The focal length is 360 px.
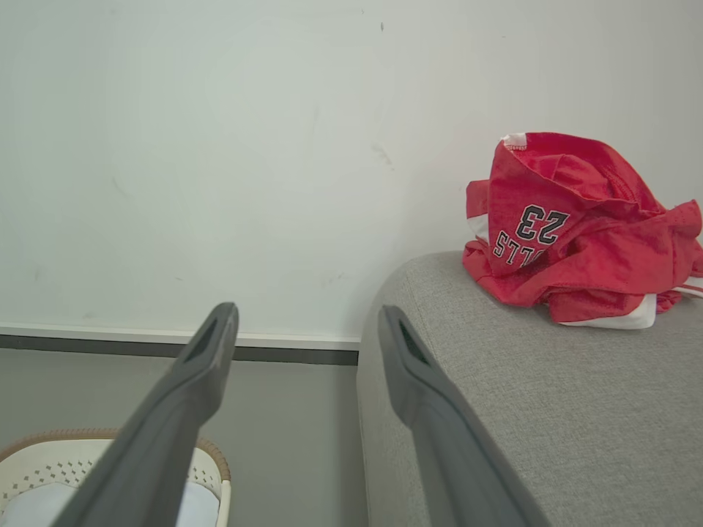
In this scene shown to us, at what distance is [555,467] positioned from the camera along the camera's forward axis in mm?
217

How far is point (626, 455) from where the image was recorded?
21.7cm

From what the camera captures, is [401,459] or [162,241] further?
[162,241]

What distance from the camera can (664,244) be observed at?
29.4cm

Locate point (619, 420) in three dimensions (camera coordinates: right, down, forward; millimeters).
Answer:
(178, 104, 239)

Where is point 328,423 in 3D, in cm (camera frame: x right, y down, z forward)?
(-4.3, 29.4, 63.1)

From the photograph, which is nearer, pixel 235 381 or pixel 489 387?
pixel 489 387

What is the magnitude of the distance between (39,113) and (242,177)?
0.32 metres

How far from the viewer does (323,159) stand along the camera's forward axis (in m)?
0.56

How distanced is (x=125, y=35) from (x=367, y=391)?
581 mm

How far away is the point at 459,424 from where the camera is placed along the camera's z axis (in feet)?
0.23

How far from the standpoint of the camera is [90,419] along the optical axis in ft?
1.87

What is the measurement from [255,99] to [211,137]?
8.8 centimetres

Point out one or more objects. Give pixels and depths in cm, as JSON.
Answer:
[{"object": "large grey fabric-upholstered sofa", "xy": [576, 418], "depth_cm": 24.4}]

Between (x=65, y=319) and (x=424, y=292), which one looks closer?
(x=424, y=292)

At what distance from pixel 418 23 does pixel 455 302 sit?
37.3 centimetres

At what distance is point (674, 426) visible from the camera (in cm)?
23.2

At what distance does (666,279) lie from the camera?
298mm
